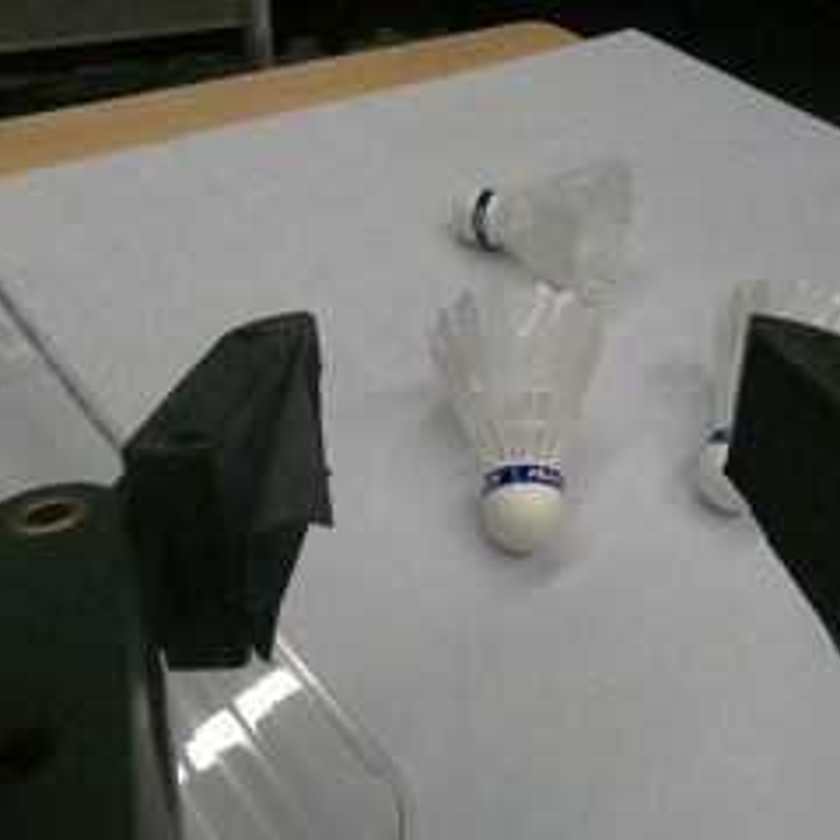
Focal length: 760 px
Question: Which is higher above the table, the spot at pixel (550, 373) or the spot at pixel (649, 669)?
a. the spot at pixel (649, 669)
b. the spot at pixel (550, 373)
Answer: b

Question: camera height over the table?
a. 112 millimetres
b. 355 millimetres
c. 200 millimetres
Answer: c

